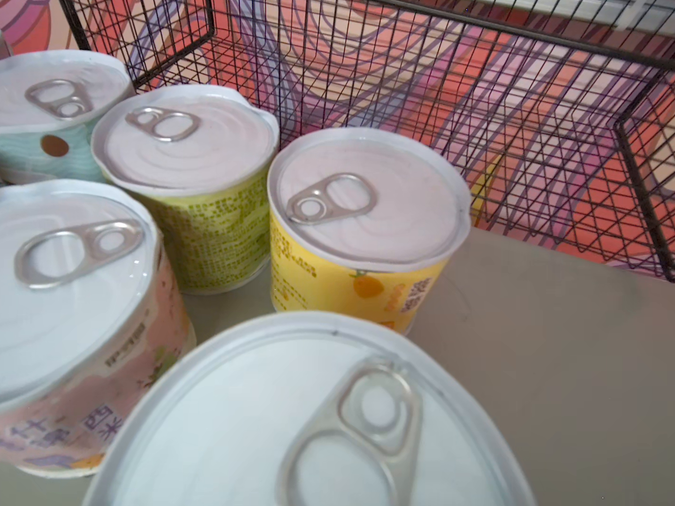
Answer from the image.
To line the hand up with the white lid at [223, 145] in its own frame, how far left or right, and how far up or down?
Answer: left 30 millimetres and up 67 millimetres
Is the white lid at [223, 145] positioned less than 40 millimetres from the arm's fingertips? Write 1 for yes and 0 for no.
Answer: 0
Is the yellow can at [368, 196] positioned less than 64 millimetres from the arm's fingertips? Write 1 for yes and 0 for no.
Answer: 0
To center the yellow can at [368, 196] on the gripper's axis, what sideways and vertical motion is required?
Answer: right 27 millimetres and up 54 millimetres
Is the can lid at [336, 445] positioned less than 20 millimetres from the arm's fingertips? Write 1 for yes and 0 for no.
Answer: 0
